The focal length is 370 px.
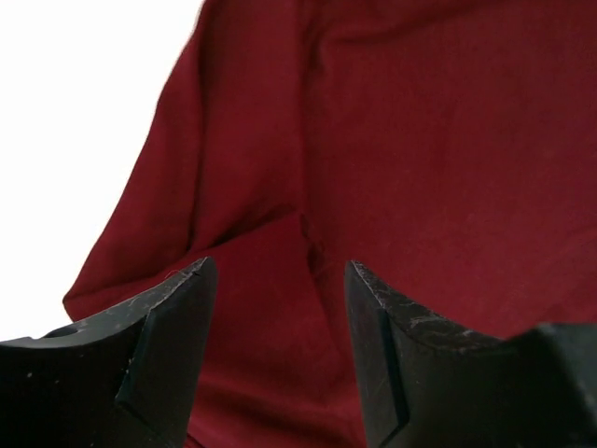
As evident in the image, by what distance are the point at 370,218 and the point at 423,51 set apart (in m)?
0.094

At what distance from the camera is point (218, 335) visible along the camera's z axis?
20.5 cm

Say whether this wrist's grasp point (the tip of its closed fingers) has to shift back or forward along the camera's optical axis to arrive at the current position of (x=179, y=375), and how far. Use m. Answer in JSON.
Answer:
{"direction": "back", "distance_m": 0.044}

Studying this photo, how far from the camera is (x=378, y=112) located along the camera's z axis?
0.202 meters

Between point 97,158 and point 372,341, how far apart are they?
0.202 m

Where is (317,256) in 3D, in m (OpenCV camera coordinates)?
(0.016, 0.017, 0.222)

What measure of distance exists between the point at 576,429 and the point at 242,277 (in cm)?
18.6

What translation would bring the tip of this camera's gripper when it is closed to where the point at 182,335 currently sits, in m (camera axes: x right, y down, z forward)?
(-0.027, 0.015, -0.042)

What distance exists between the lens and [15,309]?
25.1 centimetres

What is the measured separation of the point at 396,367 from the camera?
0.239 ft

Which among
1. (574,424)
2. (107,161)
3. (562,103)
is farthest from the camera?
(107,161)

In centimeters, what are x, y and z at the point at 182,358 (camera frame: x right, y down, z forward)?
(-3.2, 3.9, 10.8)

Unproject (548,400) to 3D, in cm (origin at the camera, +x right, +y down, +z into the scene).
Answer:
(2.5, 1.7, 3.5)

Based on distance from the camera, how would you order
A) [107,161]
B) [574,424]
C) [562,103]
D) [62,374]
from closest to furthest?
[574,424], [62,374], [562,103], [107,161]

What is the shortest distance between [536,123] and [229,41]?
171 millimetres

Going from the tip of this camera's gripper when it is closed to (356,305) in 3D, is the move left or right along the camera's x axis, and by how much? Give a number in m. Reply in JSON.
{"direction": "right", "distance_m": 0.026}

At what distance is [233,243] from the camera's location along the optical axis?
0.689 ft

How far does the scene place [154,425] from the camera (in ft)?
0.287

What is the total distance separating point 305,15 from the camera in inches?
7.25

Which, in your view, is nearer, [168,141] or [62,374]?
[62,374]

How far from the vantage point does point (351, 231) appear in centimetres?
21.8

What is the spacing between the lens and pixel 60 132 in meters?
0.221

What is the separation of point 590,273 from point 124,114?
0.951 feet

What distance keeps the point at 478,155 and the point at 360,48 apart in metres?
0.088

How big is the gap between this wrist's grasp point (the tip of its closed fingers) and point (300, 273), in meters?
0.069

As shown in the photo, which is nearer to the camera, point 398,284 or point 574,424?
point 574,424

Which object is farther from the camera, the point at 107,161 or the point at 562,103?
the point at 107,161
